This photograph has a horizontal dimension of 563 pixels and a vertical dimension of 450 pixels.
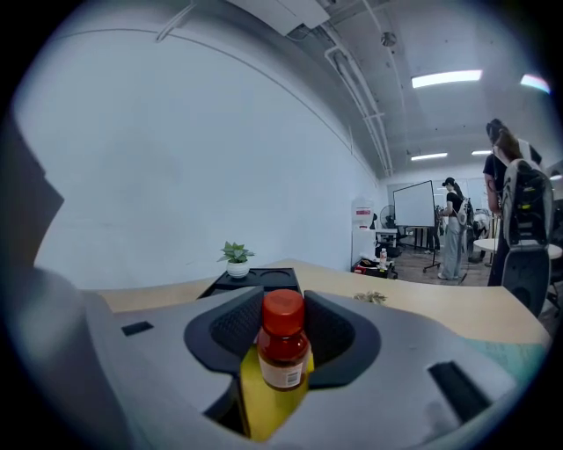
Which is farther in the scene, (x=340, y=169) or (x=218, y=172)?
(x=340, y=169)

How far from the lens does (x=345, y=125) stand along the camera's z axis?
2017 millimetres

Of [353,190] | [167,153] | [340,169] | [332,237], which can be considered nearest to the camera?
[167,153]

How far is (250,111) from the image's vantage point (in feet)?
2.239

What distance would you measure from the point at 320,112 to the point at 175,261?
2.024m

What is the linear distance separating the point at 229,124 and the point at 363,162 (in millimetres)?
3227

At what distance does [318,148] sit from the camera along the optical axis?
48.29 inches

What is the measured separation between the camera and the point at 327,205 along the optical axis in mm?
1277

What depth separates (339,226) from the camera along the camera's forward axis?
4.779ft

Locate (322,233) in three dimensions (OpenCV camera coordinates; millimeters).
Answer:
(375, 105, 1188)

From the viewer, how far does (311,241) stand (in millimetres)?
1063

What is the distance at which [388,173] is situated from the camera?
3.906 meters

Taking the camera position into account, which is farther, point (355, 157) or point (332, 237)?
point (355, 157)

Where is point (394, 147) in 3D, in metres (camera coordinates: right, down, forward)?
(4.081, -2.707, 3.552)

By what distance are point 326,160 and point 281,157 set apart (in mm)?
722

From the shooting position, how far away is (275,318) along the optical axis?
0.291 ft

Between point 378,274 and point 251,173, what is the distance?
1398mm

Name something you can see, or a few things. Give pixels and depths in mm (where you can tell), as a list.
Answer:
- small bottle (281, 338): 89 mm
- whiteboard (411, 204)
